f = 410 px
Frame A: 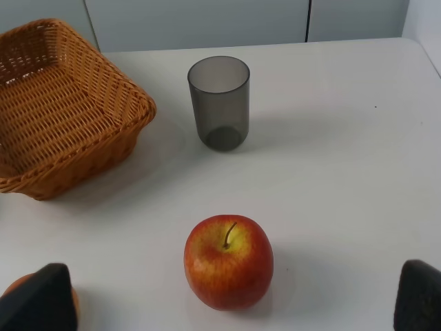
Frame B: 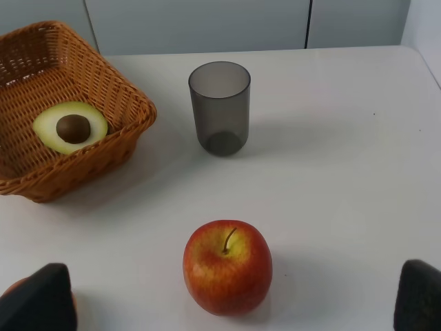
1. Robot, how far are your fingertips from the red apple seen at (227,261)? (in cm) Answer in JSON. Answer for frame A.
{"estimate_cm": 22}
